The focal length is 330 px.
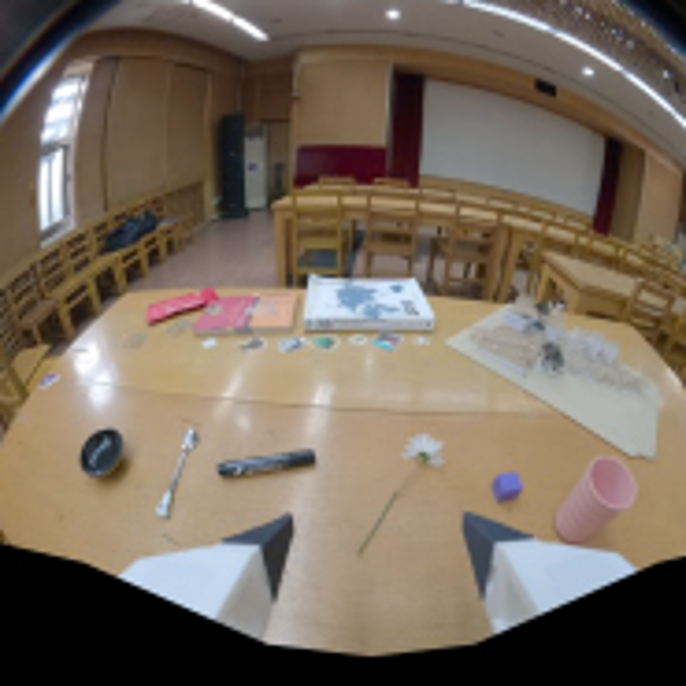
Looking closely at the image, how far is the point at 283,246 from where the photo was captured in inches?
92.80

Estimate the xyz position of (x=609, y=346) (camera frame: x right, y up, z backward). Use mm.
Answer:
(696, 5, -637)

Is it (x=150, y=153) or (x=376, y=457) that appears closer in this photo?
(x=376, y=457)

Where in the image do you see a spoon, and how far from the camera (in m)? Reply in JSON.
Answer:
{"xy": [179, 469], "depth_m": 0.391}

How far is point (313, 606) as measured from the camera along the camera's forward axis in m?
0.252

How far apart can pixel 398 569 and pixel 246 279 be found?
2.884m

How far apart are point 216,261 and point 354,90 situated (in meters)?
3.948

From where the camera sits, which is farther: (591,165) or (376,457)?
(591,165)

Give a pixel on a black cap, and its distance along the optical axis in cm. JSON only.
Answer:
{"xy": [105, 450], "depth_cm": 38.1}

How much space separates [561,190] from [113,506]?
805.3cm

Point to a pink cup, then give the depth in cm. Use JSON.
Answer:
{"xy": [595, 498], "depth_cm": 24.2}

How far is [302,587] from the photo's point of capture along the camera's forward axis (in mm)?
271

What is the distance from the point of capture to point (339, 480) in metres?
0.393

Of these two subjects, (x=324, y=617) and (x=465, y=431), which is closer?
(x=324, y=617)

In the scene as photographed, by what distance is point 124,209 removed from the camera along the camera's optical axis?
9.718 feet

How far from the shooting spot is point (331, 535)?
327mm

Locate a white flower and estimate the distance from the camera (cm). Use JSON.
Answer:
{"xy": [420, 450], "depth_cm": 41.6}

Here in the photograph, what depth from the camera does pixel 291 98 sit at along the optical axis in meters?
4.764

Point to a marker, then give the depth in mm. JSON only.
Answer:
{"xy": [265, 465], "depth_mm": 395}

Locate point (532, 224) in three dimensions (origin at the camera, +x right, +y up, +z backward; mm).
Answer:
(1520, 1013, -2208)

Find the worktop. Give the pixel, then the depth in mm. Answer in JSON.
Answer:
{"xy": [346, 420], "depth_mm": 483}

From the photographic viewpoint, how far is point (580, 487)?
0.274 meters

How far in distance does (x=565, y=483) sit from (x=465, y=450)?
171 millimetres
